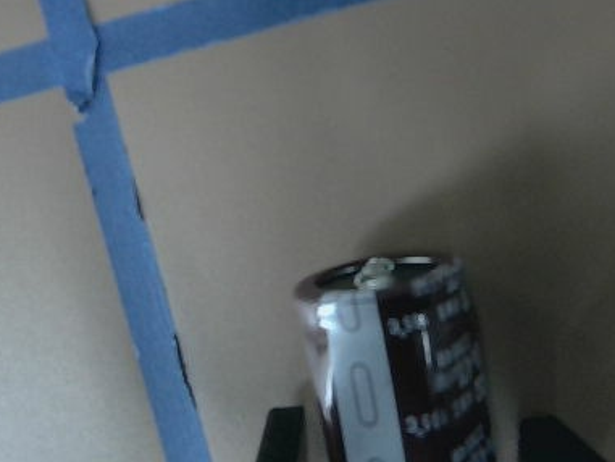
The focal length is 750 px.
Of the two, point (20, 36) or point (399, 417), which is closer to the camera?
point (399, 417)

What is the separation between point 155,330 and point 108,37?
61 mm

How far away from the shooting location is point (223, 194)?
0.152m

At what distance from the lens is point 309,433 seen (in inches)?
6.20

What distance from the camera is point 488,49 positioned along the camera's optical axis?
135 millimetres

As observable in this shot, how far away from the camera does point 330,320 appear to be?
4.75 inches

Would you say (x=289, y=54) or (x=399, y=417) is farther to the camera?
(x=289, y=54)

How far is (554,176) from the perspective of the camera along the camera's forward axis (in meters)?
0.137

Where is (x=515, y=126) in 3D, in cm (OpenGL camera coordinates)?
(3.9, 1.9, -13.7)

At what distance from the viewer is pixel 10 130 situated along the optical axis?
0.159 meters

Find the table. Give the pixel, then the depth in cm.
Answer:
(594,115), 13.3 cm

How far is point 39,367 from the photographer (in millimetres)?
168

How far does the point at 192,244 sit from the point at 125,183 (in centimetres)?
1.9

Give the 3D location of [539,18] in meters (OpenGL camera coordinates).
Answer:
(0.043, 0.039, -0.132)

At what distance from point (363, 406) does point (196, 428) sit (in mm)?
55

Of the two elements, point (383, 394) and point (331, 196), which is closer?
point (383, 394)

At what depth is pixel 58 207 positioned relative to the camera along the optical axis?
16.0cm

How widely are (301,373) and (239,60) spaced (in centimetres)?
6.4
